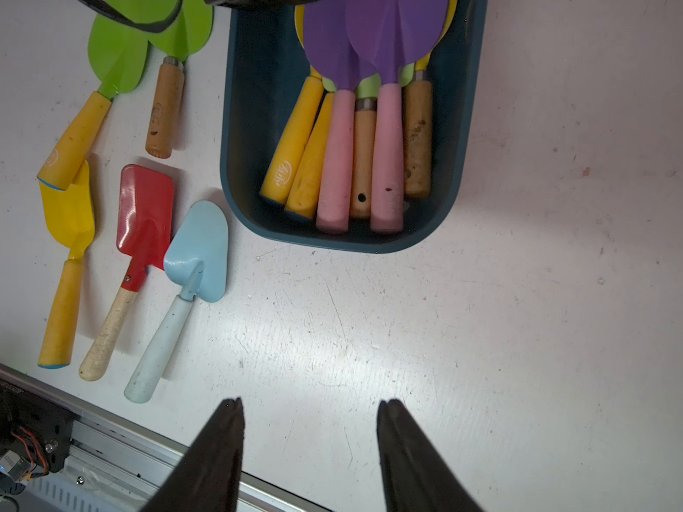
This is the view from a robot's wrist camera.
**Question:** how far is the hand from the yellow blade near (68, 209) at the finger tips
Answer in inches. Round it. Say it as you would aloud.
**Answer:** fourteen inches

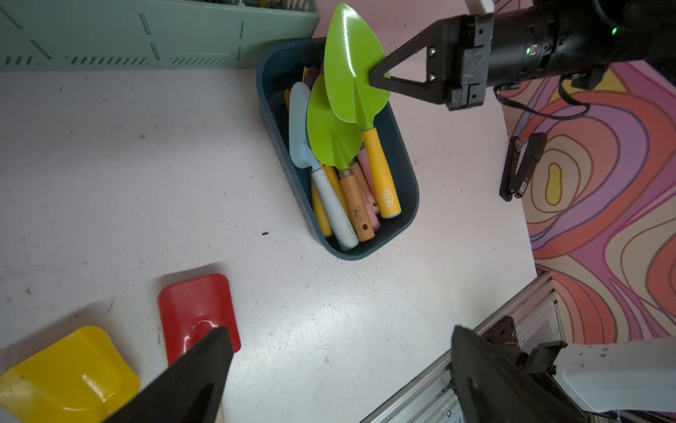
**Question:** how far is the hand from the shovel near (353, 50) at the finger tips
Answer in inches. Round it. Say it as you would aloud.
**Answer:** ten inches

